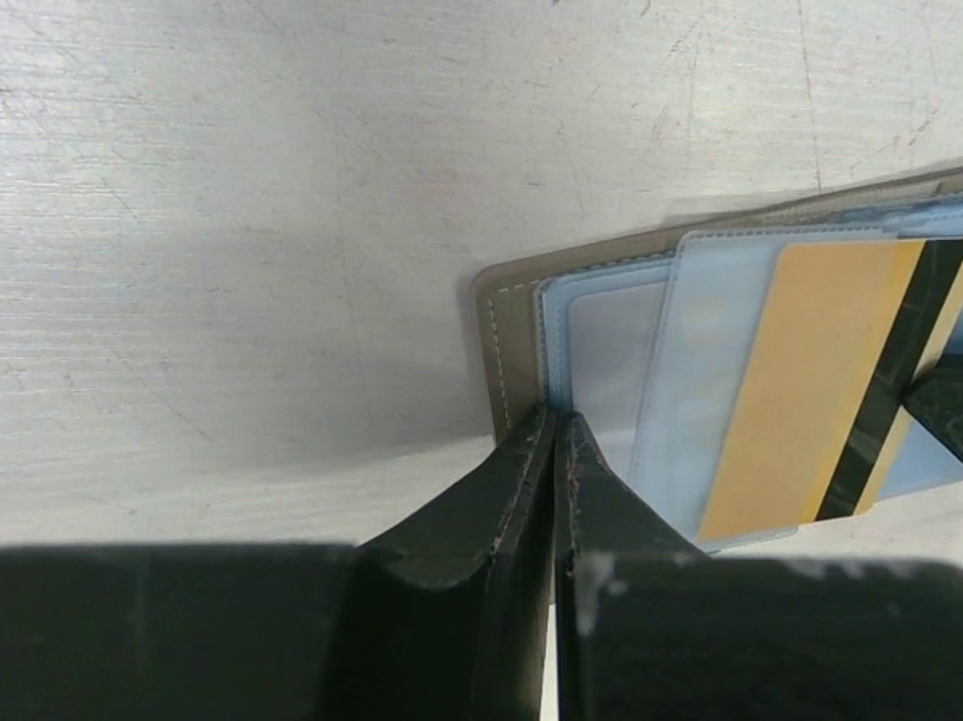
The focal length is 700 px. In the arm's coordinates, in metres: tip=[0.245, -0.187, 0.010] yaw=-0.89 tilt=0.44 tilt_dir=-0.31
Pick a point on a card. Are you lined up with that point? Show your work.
Card: at (820, 377)
Where the gripper would land: (547, 407)
Offset right in the image: about 0.063 m
Offset up in the image: about -0.001 m
Image right, in the arm's axes = (cos(yaw), sin(yaw)) = (cos(-0.89), sin(-0.89)) = (0.629, -0.777)
Image up, in the arm's axes = (-sin(yaw), cos(yaw)) = (0.777, 0.629)
Move = offset right * image right + offset up * image up = 0.063 * (0.629, -0.777) + (-0.001) * (0.777, 0.629) = (0.039, -0.050) m
Target = tip + move = (0.245, -0.187) + (0.039, -0.050) = (0.284, -0.237) m
Distance to move = sqrt(0.039^2 + (-0.050)^2) = 0.063 m
Lined up (within 0.02 m)? 0.063 >= 0.02, so no
